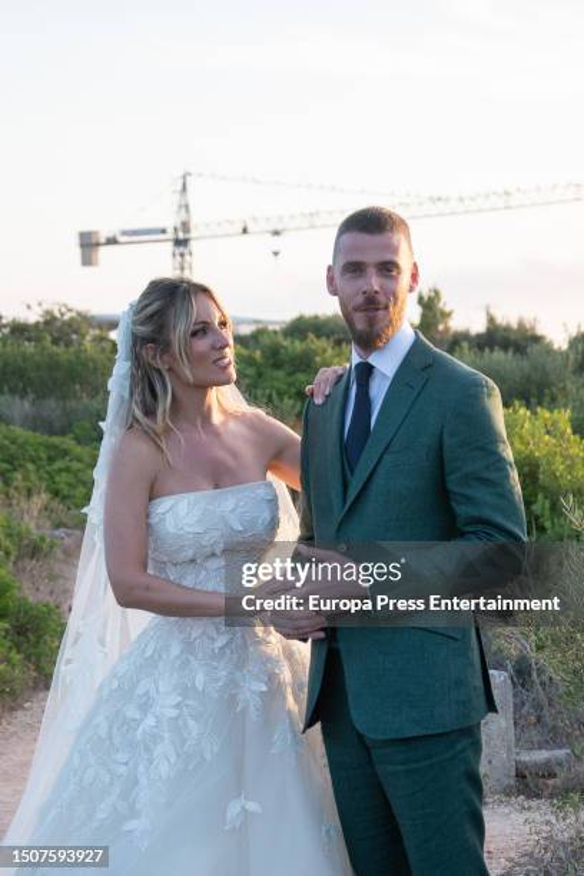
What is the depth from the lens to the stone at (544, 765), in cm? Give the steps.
Edge pixels: (515, 764), (571, 762)
Real size parallel to the image plane ≈ 26.7 cm
Apparent size = √((571 - 515)² + (764 - 762)²) = 56 px
Focal length ≈ 1400 px
Distance = focal length · real size / apparent size = 1400 · 26.7 / 56 = 667.5 cm
